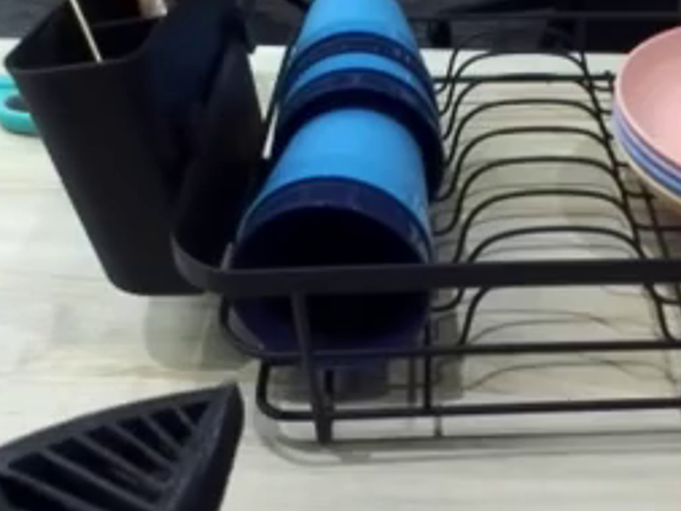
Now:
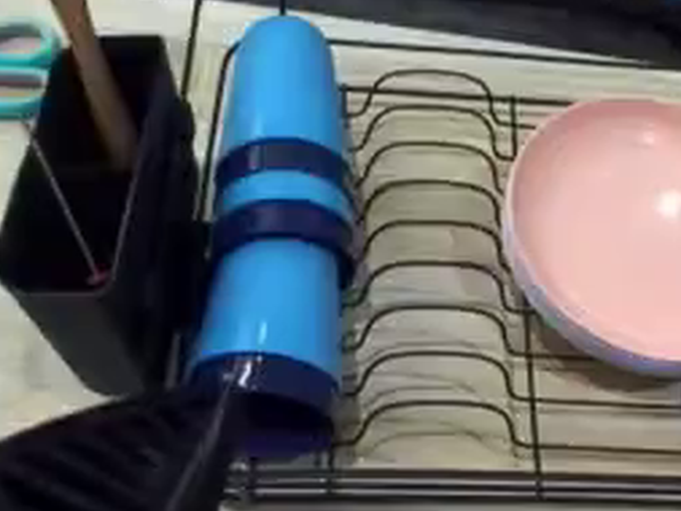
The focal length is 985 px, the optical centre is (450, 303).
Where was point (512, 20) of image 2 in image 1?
hidden
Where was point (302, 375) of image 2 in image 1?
[380, 201]
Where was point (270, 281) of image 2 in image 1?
[338, 135]
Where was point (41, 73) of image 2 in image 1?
hidden
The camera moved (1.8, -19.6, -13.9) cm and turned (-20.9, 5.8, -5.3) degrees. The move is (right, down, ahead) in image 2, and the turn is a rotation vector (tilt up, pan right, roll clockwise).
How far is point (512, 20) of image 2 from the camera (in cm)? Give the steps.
Same point in image 1: hidden, so can't triangulate
Estimated depth: about 195.3 cm
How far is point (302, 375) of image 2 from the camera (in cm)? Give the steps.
Same point in image 1: (380, 201)
Lens distortion: small
Corrected for the turn = (380, 201) rotated by (20.9, -5.8, 5.3) degrees = (293, -211)
Disparity in y = -211 - 375 = -586 px
Pixels from centre = -211 - 303 = -514 px
Depth = (focal length * move down - pixels from centre * move ahead) / disparity = (985 * (-19.6) - (-514) * (-13.9)) / (-586) = (-19306 - 7144.6) / (-586) = -26450.6 / (-586) = 45.1 cm
